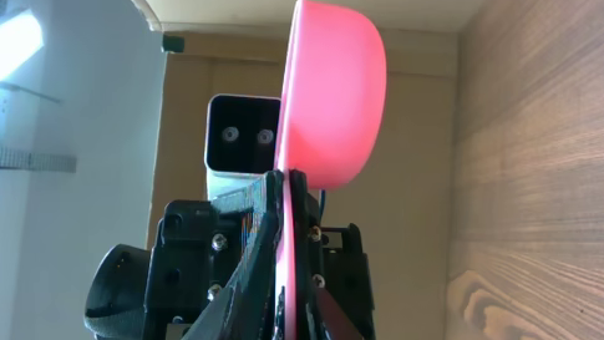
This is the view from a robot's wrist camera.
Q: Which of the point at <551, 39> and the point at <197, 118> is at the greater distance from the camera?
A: point at <197, 118>
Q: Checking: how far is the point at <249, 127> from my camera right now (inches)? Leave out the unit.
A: 8.2
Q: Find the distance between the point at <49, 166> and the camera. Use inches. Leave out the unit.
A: 94.0
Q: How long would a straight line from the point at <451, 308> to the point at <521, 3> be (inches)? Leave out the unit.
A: 24.3
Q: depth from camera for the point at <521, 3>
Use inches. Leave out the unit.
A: 26.7
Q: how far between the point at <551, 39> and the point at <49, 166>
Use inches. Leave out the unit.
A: 103.8
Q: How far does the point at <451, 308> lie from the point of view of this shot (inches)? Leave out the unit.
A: 35.5
